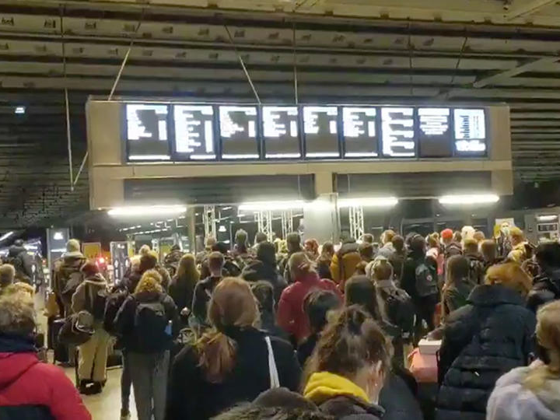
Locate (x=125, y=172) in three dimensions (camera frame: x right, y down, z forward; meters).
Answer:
(-1.24, -0.30, 6.61)

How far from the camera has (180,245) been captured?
66.4 ft

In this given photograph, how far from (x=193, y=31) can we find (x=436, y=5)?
2578 mm

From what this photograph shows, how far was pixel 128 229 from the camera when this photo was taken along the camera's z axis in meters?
32.9

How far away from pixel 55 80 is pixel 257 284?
5.55 metres

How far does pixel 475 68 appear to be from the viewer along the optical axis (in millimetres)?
11332

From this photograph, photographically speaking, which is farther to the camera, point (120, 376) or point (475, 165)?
point (120, 376)

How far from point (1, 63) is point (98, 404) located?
12.9 feet

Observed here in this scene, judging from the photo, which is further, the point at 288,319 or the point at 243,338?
the point at 288,319

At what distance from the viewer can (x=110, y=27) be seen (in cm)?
837

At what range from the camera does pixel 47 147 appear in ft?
48.2

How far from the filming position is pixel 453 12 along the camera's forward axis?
8142 mm

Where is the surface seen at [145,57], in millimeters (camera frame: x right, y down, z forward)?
(-1556, -1763, 9537)

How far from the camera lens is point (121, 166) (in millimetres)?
6607

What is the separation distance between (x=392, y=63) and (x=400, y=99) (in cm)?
215

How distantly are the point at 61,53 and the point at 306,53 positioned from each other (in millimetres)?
2908

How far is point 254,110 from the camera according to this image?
6972 millimetres

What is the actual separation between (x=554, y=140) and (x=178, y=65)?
10.8 meters

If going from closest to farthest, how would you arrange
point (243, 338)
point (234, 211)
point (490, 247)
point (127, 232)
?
point (243, 338) → point (490, 247) → point (234, 211) → point (127, 232)

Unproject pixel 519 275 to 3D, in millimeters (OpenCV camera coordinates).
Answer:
(1357, 373, 4639)

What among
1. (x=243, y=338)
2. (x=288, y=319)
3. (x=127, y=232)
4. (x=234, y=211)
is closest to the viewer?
(x=243, y=338)

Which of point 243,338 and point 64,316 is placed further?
point 64,316

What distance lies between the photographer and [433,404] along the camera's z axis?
4.93 meters
